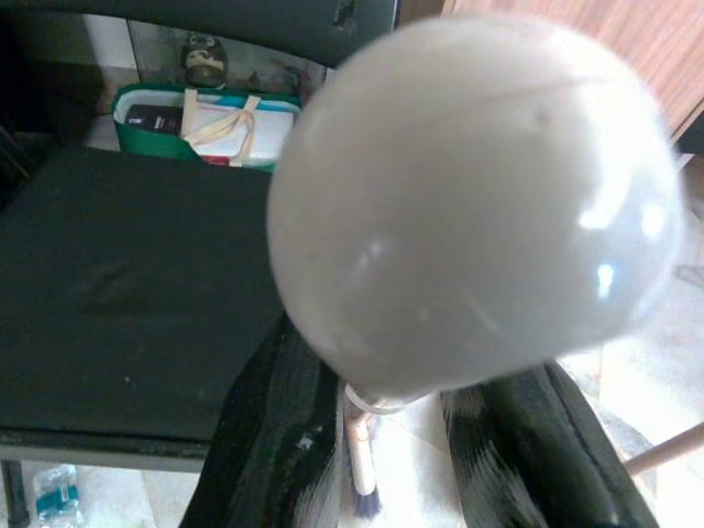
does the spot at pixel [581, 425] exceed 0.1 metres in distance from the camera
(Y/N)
N
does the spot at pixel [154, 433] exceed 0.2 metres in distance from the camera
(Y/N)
Y
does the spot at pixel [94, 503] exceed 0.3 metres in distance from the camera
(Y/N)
Y
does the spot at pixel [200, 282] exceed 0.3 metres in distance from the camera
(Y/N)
Y
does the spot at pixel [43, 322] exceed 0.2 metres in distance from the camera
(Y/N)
Y
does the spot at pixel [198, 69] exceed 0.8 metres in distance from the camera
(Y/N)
Y
